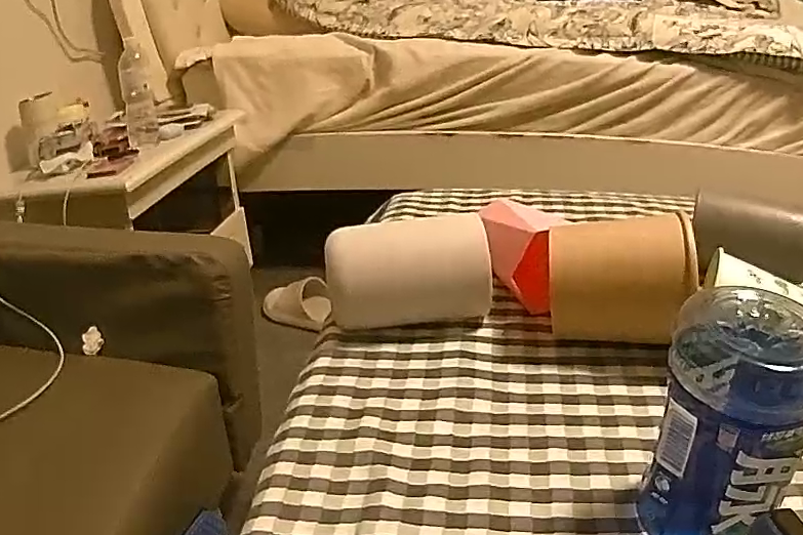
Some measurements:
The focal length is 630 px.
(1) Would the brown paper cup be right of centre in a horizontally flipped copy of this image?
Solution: No
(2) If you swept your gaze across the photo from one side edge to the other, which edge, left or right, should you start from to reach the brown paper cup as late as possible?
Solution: Left
